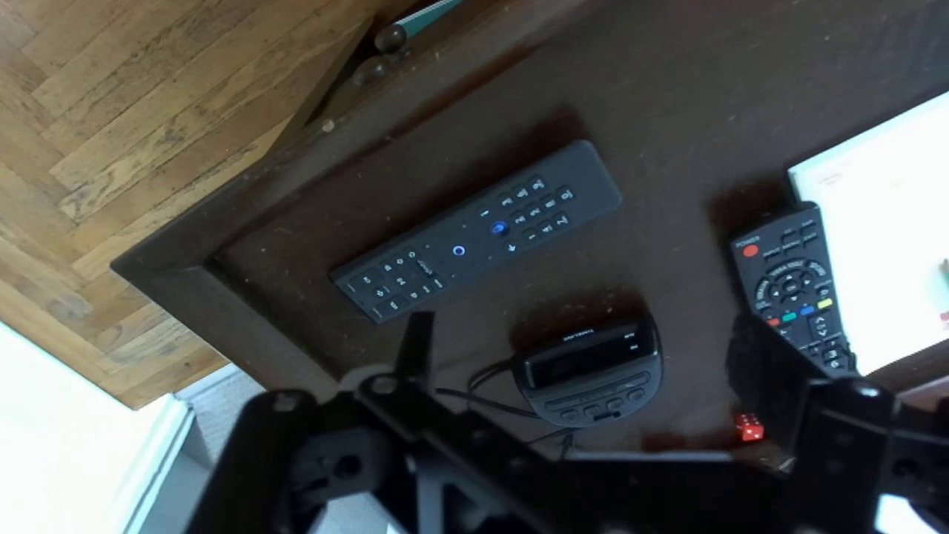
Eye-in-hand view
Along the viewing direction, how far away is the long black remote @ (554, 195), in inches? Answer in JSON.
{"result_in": 11.4}
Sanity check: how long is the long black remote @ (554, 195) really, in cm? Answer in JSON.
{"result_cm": 16.6}
